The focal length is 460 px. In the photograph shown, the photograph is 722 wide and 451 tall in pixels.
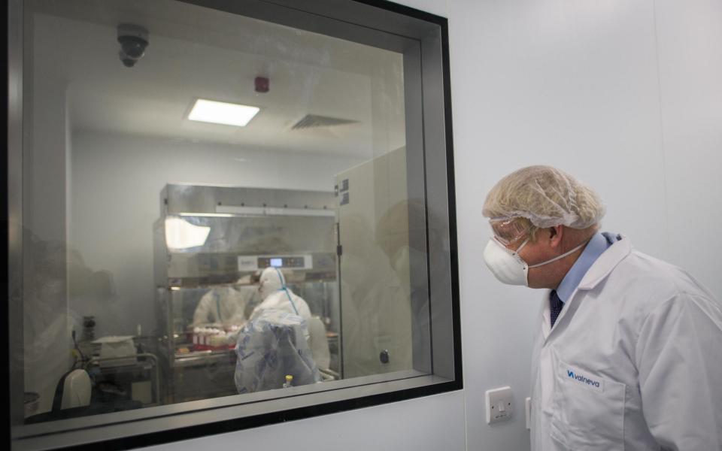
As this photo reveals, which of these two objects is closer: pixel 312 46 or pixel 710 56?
pixel 312 46

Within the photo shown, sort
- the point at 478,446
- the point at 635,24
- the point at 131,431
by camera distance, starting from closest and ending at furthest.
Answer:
the point at 131,431 < the point at 478,446 < the point at 635,24

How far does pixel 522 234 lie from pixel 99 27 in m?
1.20

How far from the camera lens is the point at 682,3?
1.94 meters

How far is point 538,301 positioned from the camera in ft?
4.92

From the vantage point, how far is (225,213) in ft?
5.81

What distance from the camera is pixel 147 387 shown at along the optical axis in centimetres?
116

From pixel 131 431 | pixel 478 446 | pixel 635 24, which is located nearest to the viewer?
pixel 131 431

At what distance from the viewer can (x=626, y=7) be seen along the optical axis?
69.5 inches

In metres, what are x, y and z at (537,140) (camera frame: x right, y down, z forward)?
(0.57, -0.28, 1.51)

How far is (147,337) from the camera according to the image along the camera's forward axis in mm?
1413

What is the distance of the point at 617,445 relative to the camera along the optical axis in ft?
3.32

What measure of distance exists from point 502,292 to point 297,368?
2.13 feet

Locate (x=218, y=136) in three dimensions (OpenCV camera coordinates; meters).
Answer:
(-0.52, -0.33, 1.70)

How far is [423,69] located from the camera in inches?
55.4

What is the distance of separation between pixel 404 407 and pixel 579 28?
1406 millimetres

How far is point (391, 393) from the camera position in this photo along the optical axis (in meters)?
1.19

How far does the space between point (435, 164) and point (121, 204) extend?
905 millimetres

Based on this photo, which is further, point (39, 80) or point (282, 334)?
point (282, 334)

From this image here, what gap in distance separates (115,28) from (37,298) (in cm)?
72

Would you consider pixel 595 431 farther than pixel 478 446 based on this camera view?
No

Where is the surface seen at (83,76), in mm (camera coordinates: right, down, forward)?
(-733, -395, 1229)

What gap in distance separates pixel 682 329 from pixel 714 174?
1418 mm
